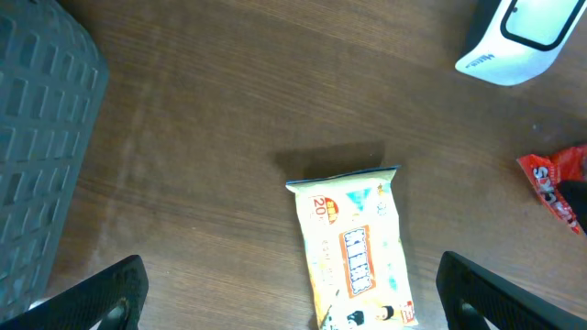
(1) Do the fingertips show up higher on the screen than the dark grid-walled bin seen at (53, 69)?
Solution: No.
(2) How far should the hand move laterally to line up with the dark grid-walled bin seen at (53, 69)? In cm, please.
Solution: Approximately 19.6cm to the left.
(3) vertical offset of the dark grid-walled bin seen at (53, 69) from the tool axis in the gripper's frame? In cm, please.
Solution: It's 3.7cm up in the gripper's frame.
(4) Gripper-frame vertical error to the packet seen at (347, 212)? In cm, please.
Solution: For the arm to point straight at the packet seen at (347, 212), its up/down shift in the gripper's frame is 12.9cm down.
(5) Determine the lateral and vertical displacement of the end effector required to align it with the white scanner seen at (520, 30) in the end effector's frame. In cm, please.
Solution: Move the gripper 25.3cm to the right and 6.3cm up.
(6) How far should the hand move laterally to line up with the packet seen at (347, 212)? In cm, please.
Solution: Approximately 6.2cm to the right.
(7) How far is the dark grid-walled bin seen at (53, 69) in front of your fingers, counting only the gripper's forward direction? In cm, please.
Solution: Approx. 17.9cm.
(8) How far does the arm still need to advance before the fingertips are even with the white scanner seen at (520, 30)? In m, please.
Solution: Something like 0.293m.
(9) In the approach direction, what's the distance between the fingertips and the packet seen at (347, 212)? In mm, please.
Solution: Still 218mm.
